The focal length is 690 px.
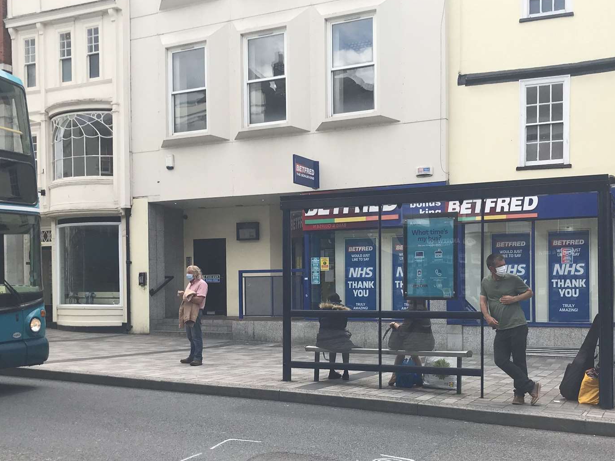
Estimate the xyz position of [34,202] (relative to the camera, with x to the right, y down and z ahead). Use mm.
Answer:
(-3990, -415, 10081)

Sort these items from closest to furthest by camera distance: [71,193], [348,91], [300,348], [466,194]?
1. [466,194]
2. [300,348]
3. [348,91]
4. [71,193]

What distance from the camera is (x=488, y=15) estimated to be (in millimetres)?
13922

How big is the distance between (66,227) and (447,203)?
1273 centimetres

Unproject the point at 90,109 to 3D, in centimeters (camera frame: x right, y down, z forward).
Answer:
(-576, -321, 1826)

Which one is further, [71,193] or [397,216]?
[71,193]

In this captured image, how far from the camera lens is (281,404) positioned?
9.10m

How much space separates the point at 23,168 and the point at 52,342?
23.8ft

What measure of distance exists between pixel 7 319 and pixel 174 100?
914cm

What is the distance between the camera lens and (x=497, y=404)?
835 centimetres

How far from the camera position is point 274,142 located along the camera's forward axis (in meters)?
16.0

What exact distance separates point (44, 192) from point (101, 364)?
807 cm

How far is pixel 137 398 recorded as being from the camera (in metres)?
9.48

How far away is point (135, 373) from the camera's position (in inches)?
432

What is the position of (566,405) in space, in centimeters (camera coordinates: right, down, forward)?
(307, 207, 826)

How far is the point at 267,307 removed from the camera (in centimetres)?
1594

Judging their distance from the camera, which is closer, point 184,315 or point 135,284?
point 184,315

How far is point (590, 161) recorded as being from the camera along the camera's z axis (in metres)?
13.0

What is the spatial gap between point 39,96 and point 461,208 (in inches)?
548

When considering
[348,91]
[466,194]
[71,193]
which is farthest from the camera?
[71,193]

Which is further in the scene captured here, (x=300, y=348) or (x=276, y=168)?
(x=276, y=168)

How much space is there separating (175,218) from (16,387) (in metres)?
8.99

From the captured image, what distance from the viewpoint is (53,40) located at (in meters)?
18.7
